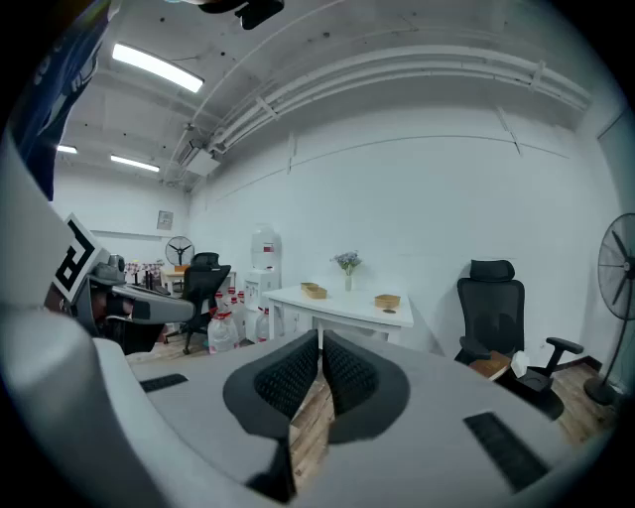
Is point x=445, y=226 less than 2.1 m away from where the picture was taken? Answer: Yes
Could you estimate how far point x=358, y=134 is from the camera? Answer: ~1.32 m
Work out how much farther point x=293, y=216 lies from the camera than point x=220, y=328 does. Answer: ~0.61 m
